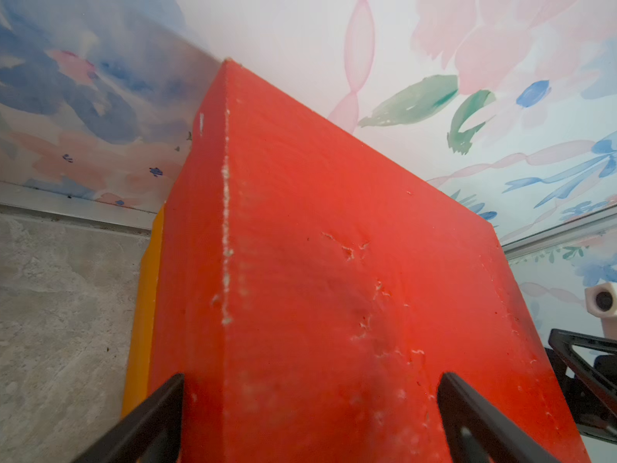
Could you estimate how much farther the spot at pixel 46,269 is from the camera than the spot at pixel 358,273? Measure in cm. Just the number. 11.6
What distance separates the spot at pixel 358,273 from the spot at pixel 435,374? Measure in cm. Just the number. 7.0
The spot at pixel 603,256 is it farther from camera than the spot at pixel 403,164? Return a boolean. true
Measure the spot at pixel 583,422 to the spot at pixel 603,256, straight line. Measure in cm. Just the number. 45.3
distance from camera to the spot at pixel 16,247? Measure in cm. Just the number. 22.3
Along the viewing direction, how far away is the spot at pixel 583,422? Measure in cm. Just the number. 23.1
Please tell me the depth of the spot at pixel 435,374 as seen from the camera. Measure in cm. Just the number. 13.1
